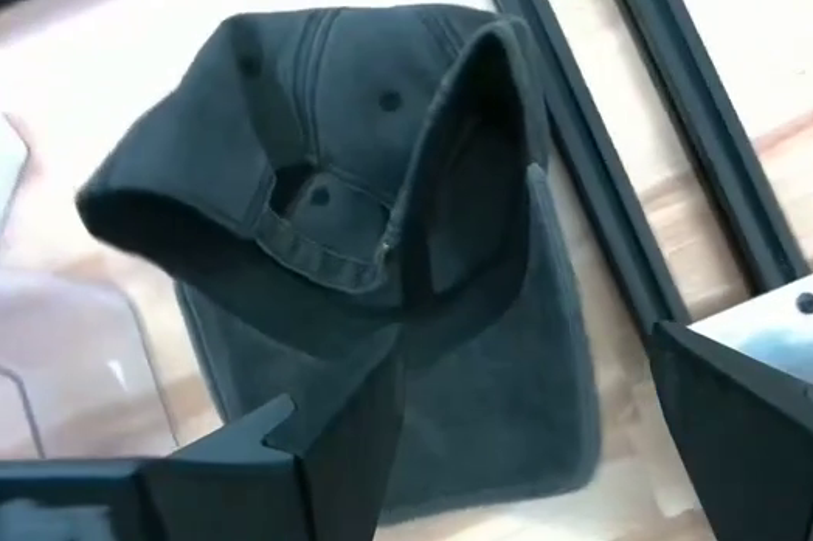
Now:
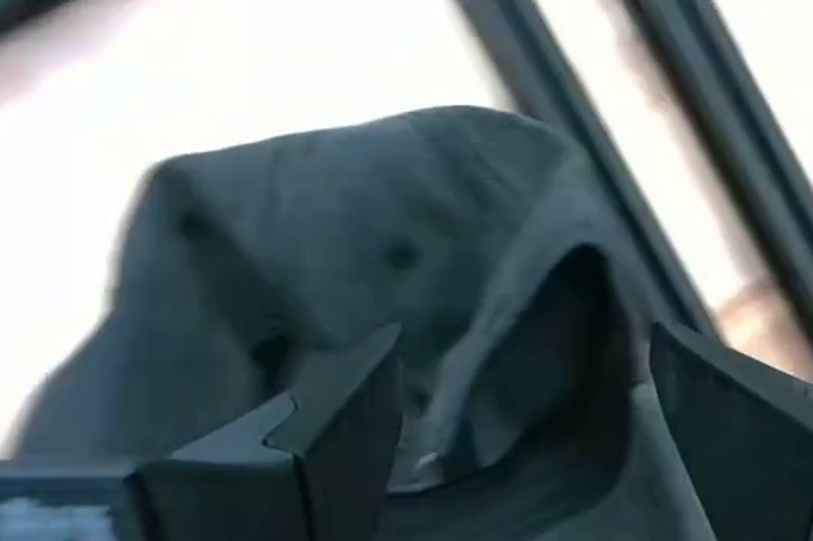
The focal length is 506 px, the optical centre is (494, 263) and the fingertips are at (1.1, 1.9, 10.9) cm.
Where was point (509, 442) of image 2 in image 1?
[457, 272]
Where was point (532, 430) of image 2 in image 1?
[476, 270]
